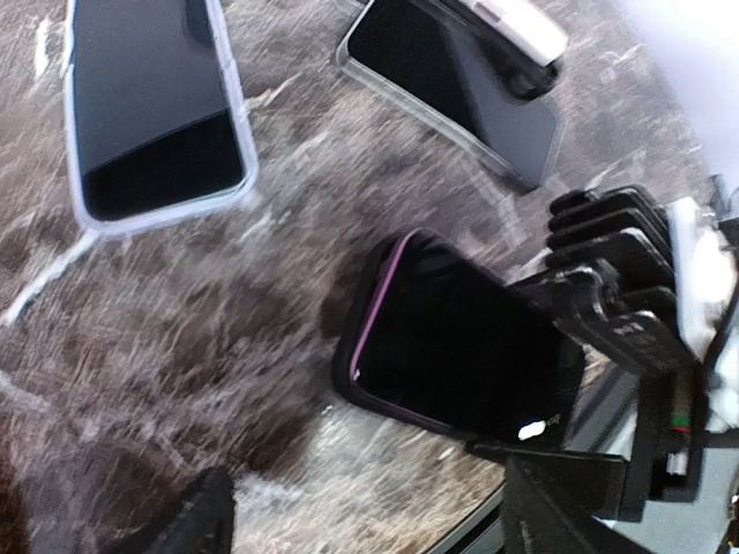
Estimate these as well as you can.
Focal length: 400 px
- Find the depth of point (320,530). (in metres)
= 0.151
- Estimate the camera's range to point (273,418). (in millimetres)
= 152
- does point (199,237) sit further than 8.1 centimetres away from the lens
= yes
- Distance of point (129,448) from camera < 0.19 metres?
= yes
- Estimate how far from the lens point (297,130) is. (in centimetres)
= 17.5
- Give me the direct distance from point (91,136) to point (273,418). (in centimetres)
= 13.8
